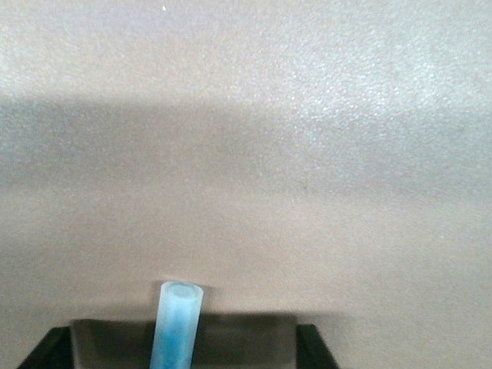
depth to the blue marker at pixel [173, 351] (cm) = 14
